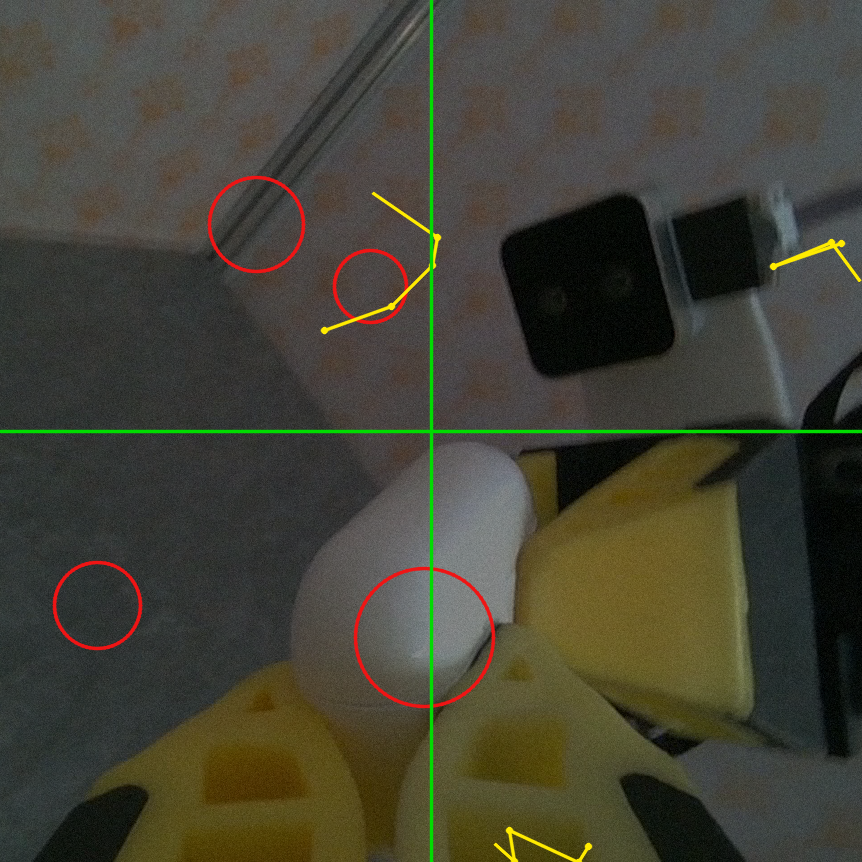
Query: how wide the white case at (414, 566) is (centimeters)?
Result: Somewhere near 2.2 cm.
